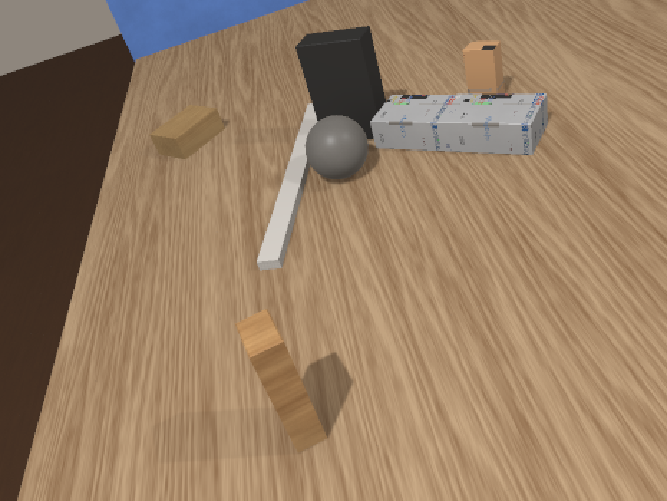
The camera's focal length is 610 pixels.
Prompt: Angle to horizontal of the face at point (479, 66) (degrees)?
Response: 90

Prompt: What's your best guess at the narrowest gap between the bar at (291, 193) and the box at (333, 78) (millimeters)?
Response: 8

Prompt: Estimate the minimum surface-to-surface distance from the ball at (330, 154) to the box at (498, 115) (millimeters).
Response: 17

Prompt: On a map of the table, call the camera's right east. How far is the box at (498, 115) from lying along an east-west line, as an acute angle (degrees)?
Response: 28

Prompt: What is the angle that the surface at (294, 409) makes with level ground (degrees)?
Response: 90

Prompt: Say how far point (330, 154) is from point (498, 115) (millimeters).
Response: 144

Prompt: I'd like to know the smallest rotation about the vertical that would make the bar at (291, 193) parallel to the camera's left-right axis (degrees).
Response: 83

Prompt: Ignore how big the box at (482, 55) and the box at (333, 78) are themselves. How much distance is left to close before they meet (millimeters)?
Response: 78

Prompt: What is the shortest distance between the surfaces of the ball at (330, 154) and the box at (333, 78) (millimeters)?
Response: 29

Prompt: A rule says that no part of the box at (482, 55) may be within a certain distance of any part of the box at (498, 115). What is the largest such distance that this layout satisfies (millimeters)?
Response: 32

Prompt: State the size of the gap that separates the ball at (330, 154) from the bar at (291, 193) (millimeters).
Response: 14

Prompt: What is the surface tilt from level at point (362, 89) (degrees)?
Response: 90

